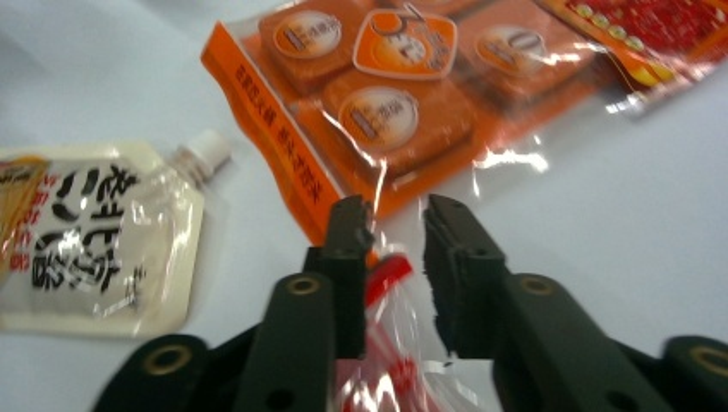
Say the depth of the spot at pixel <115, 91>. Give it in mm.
It's roughly 219 mm from the lens.
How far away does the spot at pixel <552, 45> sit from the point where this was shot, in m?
Somewhere near 0.194 m.
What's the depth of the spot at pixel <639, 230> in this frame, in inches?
Close to 6.4 in.
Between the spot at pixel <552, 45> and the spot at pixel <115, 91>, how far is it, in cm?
About 24.7 cm apart.
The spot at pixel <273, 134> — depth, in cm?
Estimated at 18.8 cm.
